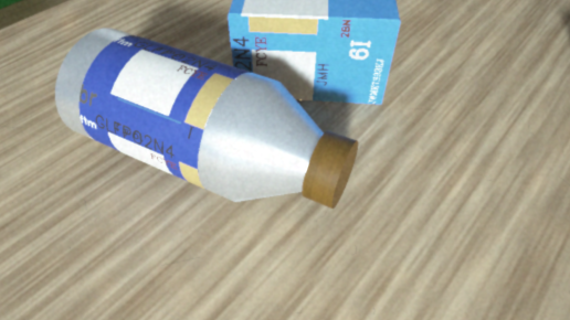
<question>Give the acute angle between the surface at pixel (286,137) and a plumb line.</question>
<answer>55°.</answer>
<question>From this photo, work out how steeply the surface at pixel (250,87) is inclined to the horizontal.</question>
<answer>7°.</answer>
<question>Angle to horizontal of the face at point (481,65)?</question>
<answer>0°.</answer>
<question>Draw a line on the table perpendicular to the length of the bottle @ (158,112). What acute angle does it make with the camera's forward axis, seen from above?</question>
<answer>26°.</answer>
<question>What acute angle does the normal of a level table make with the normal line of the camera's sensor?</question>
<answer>39°.</answer>
